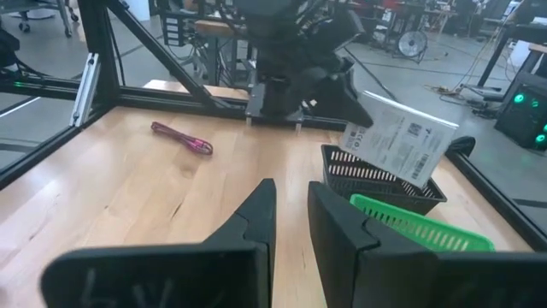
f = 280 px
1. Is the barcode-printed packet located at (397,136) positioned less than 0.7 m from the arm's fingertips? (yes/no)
Yes
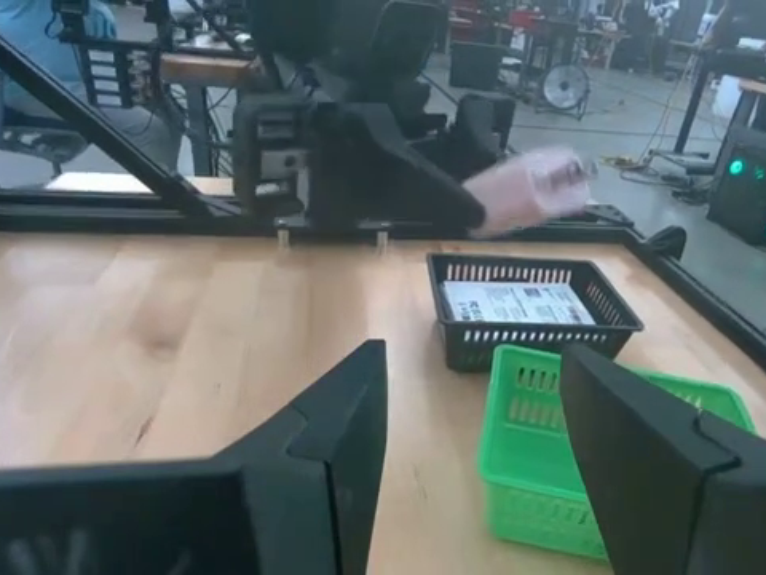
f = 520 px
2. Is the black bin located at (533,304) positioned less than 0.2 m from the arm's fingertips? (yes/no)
No
